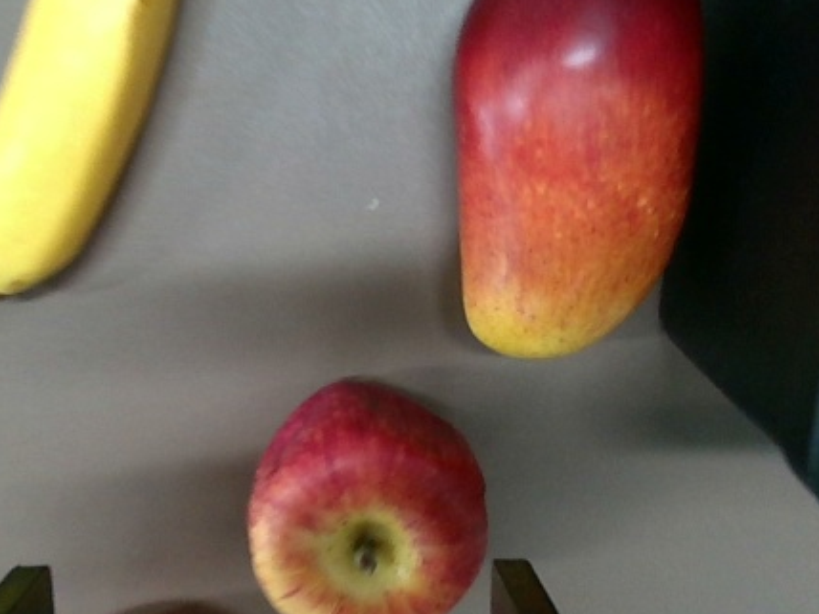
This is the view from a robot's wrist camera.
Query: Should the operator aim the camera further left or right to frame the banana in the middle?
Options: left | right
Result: left
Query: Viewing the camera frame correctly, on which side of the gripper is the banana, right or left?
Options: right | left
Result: left
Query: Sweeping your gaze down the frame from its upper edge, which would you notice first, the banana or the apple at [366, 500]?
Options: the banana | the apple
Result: the banana
